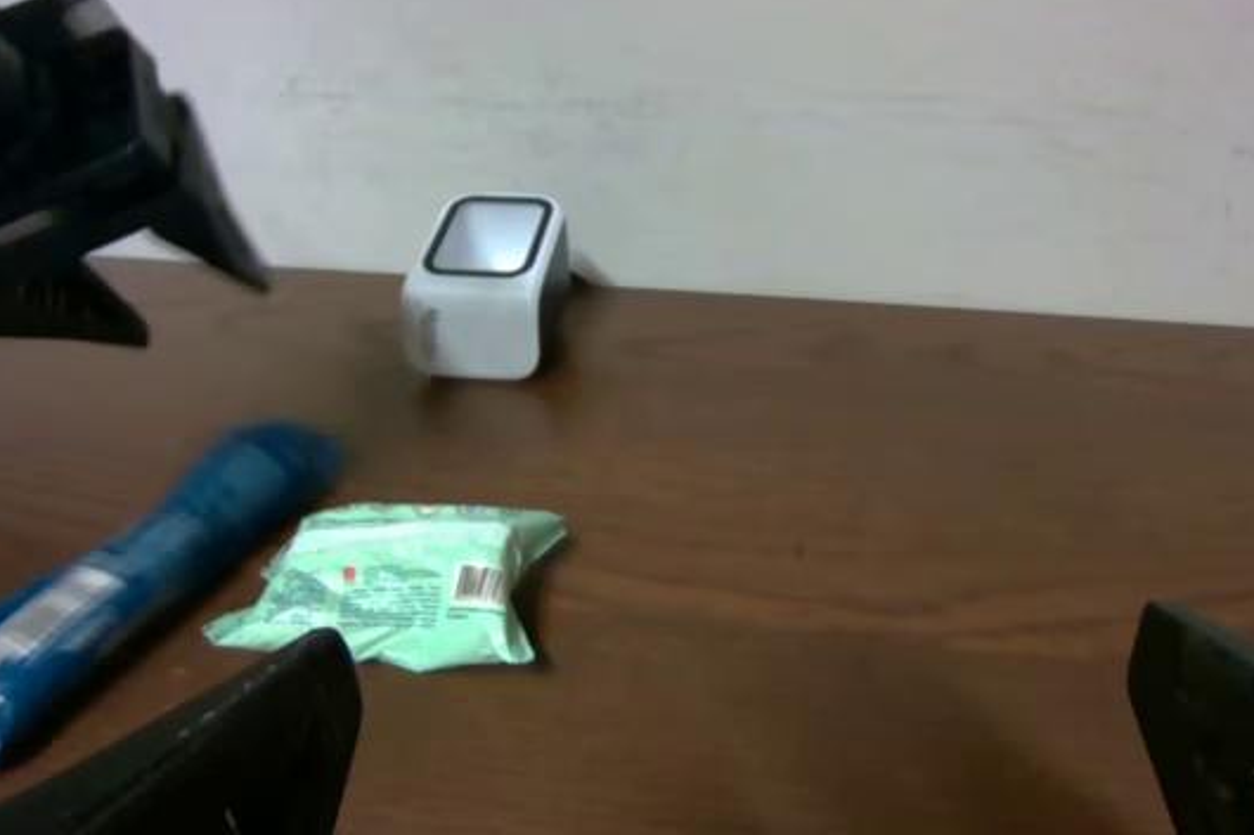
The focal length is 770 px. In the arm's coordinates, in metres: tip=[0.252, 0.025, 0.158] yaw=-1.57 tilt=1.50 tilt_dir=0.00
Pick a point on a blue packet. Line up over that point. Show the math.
Blue packet: at (62, 623)
Where the gripper would land: below the image
Gap right in the image ≈ -0.241 m
Gap up in the image ≈ 0.136 m
Image right, in the arm's axes = (cos(yaw), sin(yaw)) = (cos(-1.57), sin(-1.57)) = (0.001, -1.000)
Image up, in the arm's axes = (-sin(yaw), cos(yaw)) = (1.000, 0.001)
Move = gap right × image right + gap up × image up = -0.241 × (0.001, -1.000) + 0.136 × (1.000, 0.001) = (0.136, 0.241) m
Goal = tip + move = (0.252, 0.025) + (0.136, 0.241) = (0.388, 0.266) m
Distance to move = √(0.136² + 0.241²) = 0.277 m
Lined up before the move (within 0.02 m)? 0.277 ≥ 0.02, so no
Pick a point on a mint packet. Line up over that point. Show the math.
Mint packet: at (393, 573)
Where the gripper would land: below the image
Gap right in the image ≈ -0.129 m
Gap up in the image ≈ 0.163 m
Image right, in the arm's axes = (cos(yaw), sin(yaw)) = (cos(-1.57), sin(-1.57)) = (0.001, -1.000)
Image up, in the arm's axes = (-sin(yaw), cos(yaw)) = (1.000, 0.001)
Move = gap right × image right + gap up × image up = -0.129 × (0.001, -1.000) + 0.163 × (1.000, 0.001) = (0.163, 0.129) m
Goal = tip + move = (0.252, 0.025) + (0.163, 0.129) = (0.415, 0.154) m
Distance to move = √(0.163² + 0.129²) = 0.208 m
Lined up before the move (within 0.02 m)? 0.208 ≥ 0.02, so no
